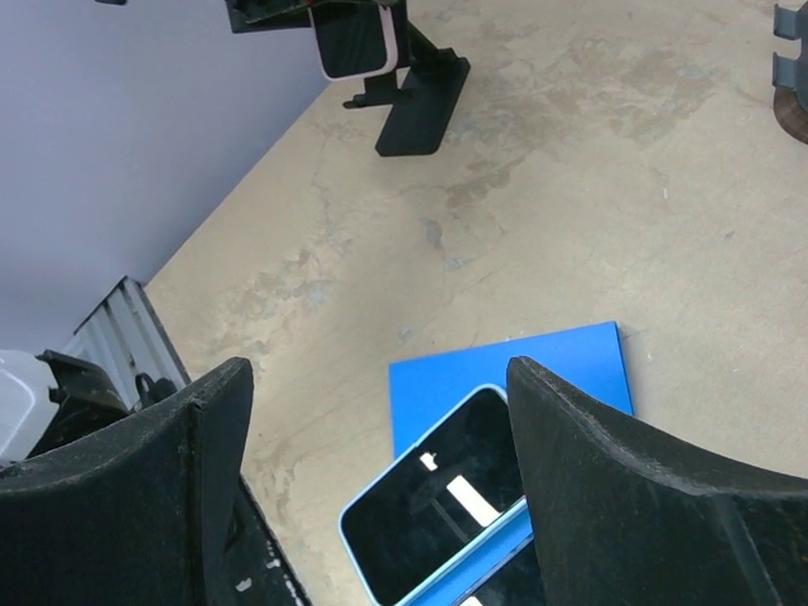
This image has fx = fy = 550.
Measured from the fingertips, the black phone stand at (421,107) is 44.5 centimetres away.
